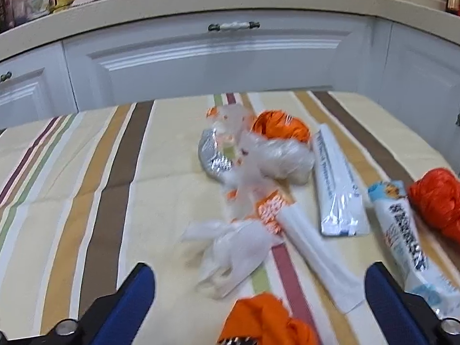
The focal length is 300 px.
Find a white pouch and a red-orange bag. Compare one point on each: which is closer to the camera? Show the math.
White pouch: pixel (336, 186), depth: about 23.9 cm
Red-orange bag: pixel (451, 210), depth: about 19.6 cm
Comparison: 19.6 < 23.9
Closer to the camera: red-orange bag
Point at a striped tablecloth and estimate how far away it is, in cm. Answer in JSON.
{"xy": [21, 215], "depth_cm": 22.6}
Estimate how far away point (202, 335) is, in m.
0.160
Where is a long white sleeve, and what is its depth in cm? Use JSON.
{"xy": [320, 253], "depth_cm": 19.5}
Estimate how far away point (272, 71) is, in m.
0.698
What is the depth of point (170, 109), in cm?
40.6
